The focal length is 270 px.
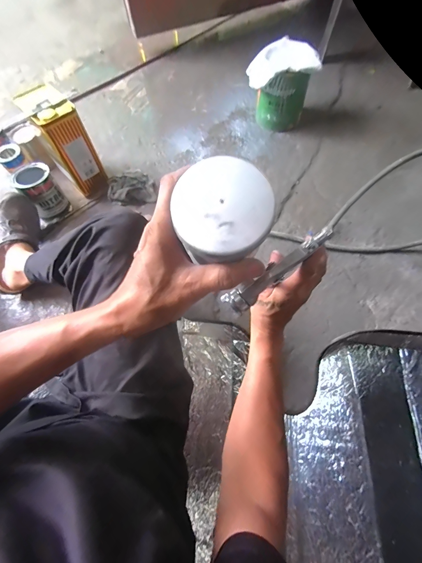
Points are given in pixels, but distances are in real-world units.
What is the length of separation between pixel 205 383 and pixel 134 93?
118.5 cm

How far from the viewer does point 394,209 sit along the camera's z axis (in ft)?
2.480

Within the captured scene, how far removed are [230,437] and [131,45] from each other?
1608 millimetres

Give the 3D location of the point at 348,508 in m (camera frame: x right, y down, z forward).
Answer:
(0.237, 0.389, 0.457)

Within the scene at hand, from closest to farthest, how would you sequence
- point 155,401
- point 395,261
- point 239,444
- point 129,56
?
point 239,444 < point 155,401 < point 395,261 < point 129,56

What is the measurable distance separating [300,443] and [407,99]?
1203 mm

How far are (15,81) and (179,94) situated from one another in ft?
2.591

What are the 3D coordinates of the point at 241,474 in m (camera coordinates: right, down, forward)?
(0.039, 0.246, 0.338)

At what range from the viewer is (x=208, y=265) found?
8.73 inches

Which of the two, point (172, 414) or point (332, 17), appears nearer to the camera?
point (172, 414)

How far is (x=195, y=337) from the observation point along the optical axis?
0.623 meters

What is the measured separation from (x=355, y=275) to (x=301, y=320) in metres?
0.197

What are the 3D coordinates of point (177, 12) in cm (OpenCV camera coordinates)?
(-16.4, -133.1, 131.7)

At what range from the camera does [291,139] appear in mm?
943

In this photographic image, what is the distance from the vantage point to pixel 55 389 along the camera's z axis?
0.451 metres

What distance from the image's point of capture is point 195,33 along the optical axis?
4.031ft

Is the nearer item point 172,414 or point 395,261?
point 172,414

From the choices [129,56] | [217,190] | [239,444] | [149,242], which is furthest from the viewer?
[129,56]

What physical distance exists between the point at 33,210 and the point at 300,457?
0.870 meters

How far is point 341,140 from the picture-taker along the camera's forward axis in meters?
0.918

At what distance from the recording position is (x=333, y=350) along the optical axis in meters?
0.572

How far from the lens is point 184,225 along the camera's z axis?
20.0cm

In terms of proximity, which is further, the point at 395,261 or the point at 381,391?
the point at 395,261
